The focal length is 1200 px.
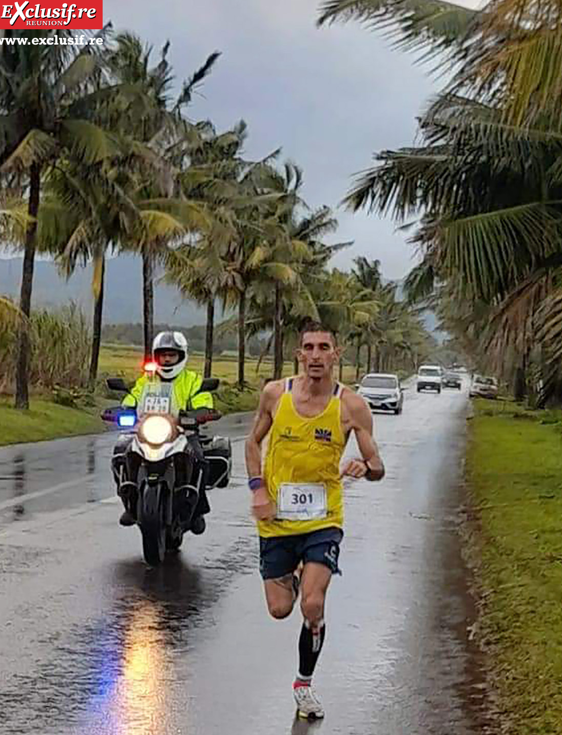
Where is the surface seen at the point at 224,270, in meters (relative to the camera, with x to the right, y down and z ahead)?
(-2.02, -3.43, 42.46)

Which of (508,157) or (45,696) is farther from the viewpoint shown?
(508,157)

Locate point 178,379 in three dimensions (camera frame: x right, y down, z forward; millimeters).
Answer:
(-843, 100, 9872)

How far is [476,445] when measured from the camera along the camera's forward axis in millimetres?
23156

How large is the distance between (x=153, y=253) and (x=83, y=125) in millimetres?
8500

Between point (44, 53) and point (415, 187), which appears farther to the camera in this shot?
point (44, 53)

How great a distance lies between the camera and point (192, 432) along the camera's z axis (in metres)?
9.88

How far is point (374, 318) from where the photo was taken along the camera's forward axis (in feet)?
248

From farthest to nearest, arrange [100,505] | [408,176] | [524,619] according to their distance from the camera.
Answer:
[408,176], [100,505], [524,619]

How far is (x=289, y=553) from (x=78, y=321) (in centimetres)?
3203

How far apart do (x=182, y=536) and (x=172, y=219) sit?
74.5 ft

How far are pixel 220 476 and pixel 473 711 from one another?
4.66m

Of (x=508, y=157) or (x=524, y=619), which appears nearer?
(x=524, y=619)

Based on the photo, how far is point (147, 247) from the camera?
34.1 m

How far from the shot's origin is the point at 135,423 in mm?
9814

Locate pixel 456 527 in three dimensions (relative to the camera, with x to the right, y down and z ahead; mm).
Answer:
(1847, 1688, 12626)

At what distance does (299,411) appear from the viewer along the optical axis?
5.71 metres

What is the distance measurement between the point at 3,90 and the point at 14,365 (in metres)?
8.14

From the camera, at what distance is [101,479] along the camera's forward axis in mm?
15952

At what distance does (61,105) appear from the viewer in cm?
2770

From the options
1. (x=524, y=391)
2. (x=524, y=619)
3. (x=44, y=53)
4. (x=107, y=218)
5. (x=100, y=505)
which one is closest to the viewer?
(x=524, y=619)

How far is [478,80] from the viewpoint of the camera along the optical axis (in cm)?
990

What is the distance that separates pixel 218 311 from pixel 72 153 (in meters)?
28.6
